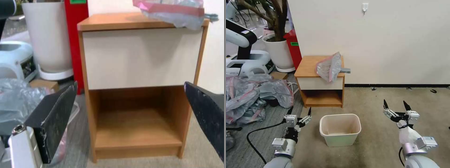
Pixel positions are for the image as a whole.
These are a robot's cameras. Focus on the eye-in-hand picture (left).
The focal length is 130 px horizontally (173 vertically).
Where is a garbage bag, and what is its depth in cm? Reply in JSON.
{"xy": [171, 7], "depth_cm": 30.7}
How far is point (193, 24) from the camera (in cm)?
31.2
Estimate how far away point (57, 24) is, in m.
0.905
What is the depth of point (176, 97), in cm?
59.3
